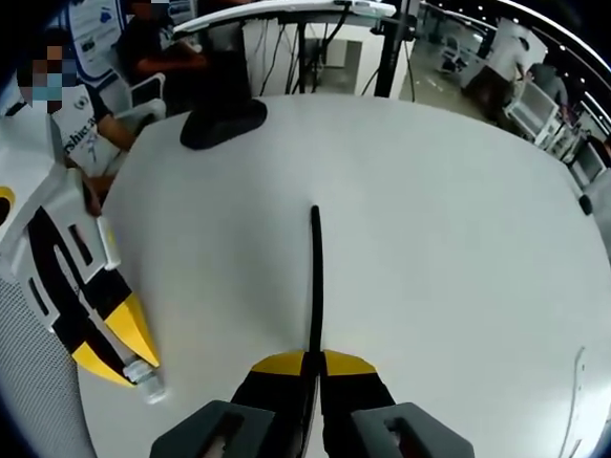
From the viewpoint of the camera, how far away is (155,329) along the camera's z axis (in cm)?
11.8

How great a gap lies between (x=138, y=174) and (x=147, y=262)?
4.88 inches

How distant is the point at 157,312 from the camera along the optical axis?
0.408ft

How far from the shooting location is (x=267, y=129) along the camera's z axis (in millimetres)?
226

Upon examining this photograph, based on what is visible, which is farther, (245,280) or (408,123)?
(408,123)

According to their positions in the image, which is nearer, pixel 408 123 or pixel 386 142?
pixel 386 142

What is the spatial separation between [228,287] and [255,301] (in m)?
0.021

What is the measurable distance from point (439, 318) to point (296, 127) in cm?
22.6

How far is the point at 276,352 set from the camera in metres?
0.117

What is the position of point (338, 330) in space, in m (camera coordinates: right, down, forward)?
(0.020, 0.062, 0.124)

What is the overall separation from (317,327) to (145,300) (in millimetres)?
128

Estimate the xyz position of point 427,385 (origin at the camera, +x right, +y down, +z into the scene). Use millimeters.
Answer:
(81, 101, 102)

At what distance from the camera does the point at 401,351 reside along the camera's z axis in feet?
0.381

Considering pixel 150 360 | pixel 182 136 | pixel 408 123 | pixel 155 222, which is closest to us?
pixel 150 360

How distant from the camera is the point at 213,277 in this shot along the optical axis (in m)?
0.140

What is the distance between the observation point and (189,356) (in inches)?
4.37

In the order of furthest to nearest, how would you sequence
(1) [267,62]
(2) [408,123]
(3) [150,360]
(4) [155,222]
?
(1) [267,62], (2) [408,123], (4) [155,222], (3) [150,360]

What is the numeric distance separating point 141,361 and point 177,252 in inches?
3.41

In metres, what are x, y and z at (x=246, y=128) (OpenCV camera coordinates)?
(-0.062, -0.107, 0.211)

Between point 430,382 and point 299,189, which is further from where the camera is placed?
point 299,189

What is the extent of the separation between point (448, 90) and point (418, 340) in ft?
11.584

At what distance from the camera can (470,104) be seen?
6.811ft

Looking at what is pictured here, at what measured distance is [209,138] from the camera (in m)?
0.198
